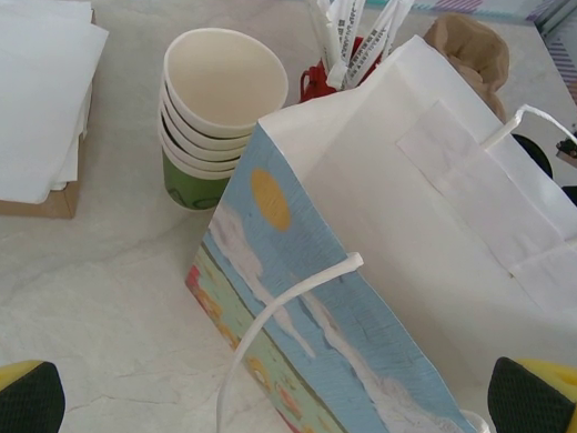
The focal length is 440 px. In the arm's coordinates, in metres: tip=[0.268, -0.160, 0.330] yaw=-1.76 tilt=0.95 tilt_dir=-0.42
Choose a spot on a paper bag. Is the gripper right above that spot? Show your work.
Paper bag: pixel (375, 171)
Spot straight below the gripper: (158, 419)
Error right in the image ≈ 0.110 m
Error up in the image ≈ 0.144 m
Image right, in the arm's axes = (cos(yaw), sin(yaw)) = (cos(-1.76), sin(-1.76)) = (-0.188, -0.982)
Image up, in the arm's axes = (-sin(yaw), cos(yaw)) = (0.982, -0.188)
Move = error right × image right + error up × image up = 0.110 × (-0.188, -0.982) + 0.144 × (0.982, -0.188) = (0.121, -0.135) m
New position = tip + move = (0.268, -0.160) + (0.121, -0.135) = (0.389, -0.295) m
Distance to move = √(0.121² + (-0.135)²) = 0.181 m
Lined up (within 0.02 m)? 0.181 ≥ 0.02, so no
